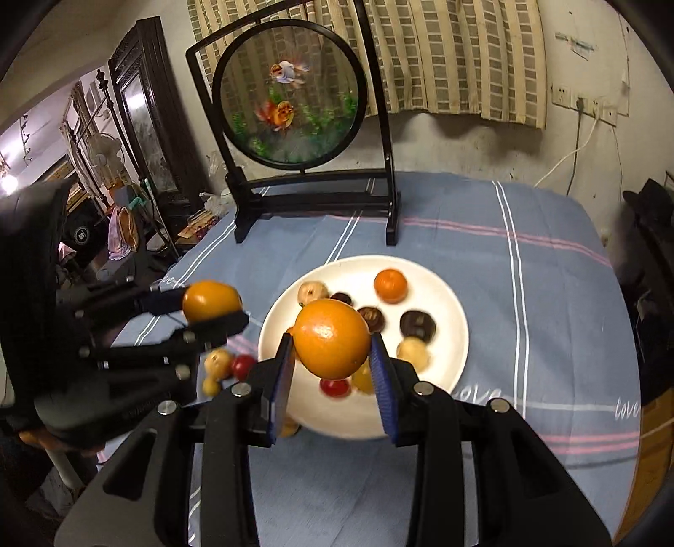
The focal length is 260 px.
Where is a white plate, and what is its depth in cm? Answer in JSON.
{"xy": [352, 416], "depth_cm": 24.9}
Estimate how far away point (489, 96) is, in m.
0.550
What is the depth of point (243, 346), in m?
0.348
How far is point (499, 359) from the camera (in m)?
0.248
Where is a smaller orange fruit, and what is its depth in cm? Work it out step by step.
Position in the image: (389, 282)
Edge pixels: (390, 269), (390, 303)
Apparent size = 303 - 269 = 34 px
Physical size ~ 4.5 cm
Depth = focal length * physical size / apparent size = 260 * 4.5 / 34 = 34.4 cm
